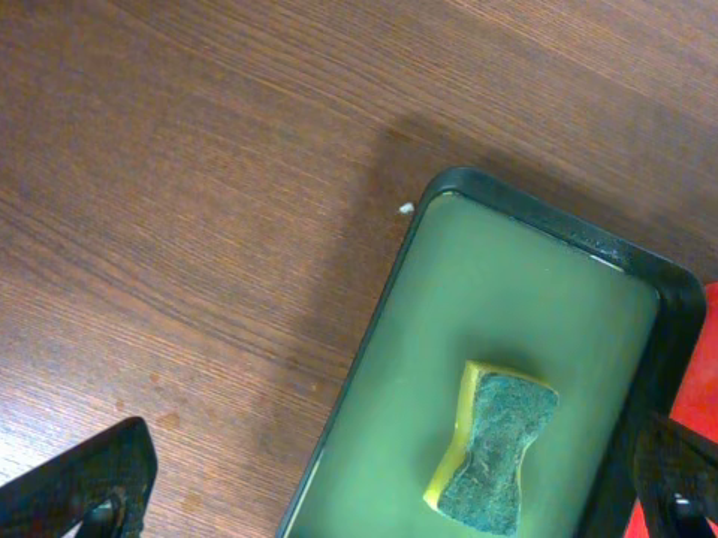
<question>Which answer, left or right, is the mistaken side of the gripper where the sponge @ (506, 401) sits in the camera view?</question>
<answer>left</answer>
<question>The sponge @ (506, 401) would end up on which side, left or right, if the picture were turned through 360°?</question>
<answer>right</answer>
